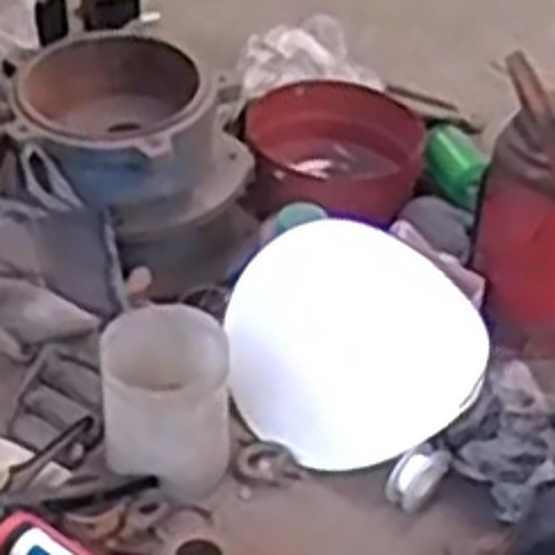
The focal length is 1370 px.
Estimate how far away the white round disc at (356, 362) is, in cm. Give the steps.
Opposite edges: (227, 345), (489, 345)
True size ≈ 25.1 cm
Size in pixels = 489 - 227 = 262 px
Distance = focal length × true size / size in pixels = 1370 × 25.1 / 262 = 131.2 cm
